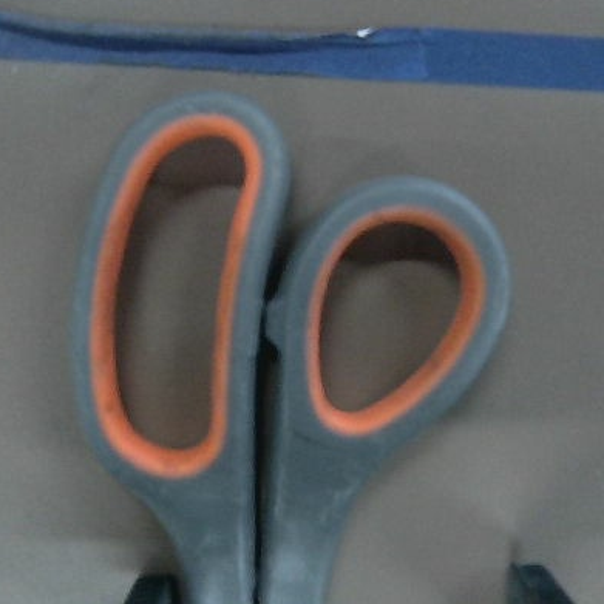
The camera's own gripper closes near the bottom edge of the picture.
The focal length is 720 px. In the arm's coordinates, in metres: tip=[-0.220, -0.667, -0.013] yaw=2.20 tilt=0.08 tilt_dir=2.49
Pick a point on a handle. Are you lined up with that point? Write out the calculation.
Handle: pixel (198, 488)
Spot straight below the gripper: (339, 595)
Error right in the picture ≈ -0.030 m
Error up in the picture ≈ 0.032 m
Picture right, in the arm's axes = (cos(yaw), sin(yaw)) = (cos(2.20), sin(2.20)) = (-0.589, 0.808)
Picture up, in the arm's axes = (-sin(yaw), cos(yaw)) = (-0.808, -0.589)
Move = error right × picture right + error up × picture up = -0.030 × (-0.589, 0.808) + 0.032 × (-0.808, -0.589) = (-0.008, -0.043) m
Goal = tip + move = (-0.220, -0.667) + (-0.008, -0.043) = (-0.228, -0.710) m
Length of the move = √((-0.008)² + (-0.043)²) = 0.044 m
Lined up (within 0.02 m)? 0.044 ≥ 0.02, so no
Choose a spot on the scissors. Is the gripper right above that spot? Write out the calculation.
Scissors: pixel (257, 601)
Spot straight below the gripper: (339, 595)
Error right in the picture ≈ -0.019 m
Error up in the picture ≈ 0.006 m
Picture right, in the arm's axes = (cos(yaw), sin(yaw)) = (cos(2.20), sin(2.20)) = (-0.589, 0.808)
Picture up, in the arm's axes = (-sin(yaw), cos(yaw)) = (-0.808, -0.589)
Move = error right × picture right + error up × picture up = -0.019 × (-0.589, 0.808) + 0.006 × (-0.808, -0.589) = (0.006, -0.019) m
Goal = tip + move = (-0.220, -0.667) + (0.006, -0.019) = (-0.214, -0.686) m
Length of the move = √(0.006² + (-0.019)²) = 0.01992 m
Lined up (within 0.02 m)? 0.01992 < 0.02, so yes
